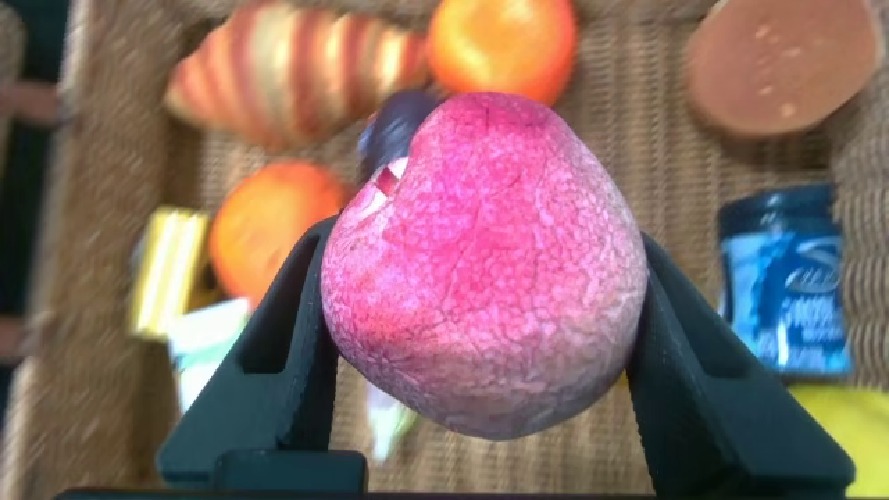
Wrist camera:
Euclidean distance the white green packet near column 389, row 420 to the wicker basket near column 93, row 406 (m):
0.151
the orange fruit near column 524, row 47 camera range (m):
0.208
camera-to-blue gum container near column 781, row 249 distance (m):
0.198
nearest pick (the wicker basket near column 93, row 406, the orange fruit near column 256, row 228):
orange fruit
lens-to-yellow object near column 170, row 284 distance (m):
0.230
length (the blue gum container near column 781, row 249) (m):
0.081
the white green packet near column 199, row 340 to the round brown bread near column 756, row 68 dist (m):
0.291
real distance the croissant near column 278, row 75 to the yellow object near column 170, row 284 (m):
0.119
